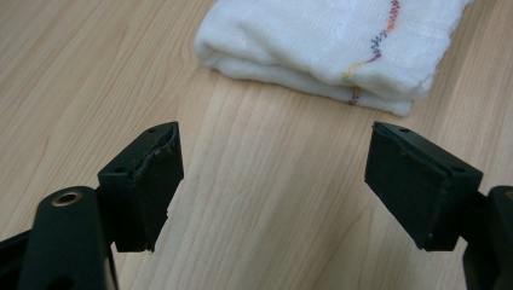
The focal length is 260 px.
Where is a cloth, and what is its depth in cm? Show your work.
Position in the image: (353, 51)
Endpoints: (199, 58), (441, 58)
Size in pixels = 441 − 199 = 242 px
True size ≈ 13.4 cm
Depth = focal length × true size / size in pixels = 260 × 13.4 / 242 = 14.4 cm
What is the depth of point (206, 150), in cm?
16.3
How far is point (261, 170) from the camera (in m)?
0.149
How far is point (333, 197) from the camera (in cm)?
13.5
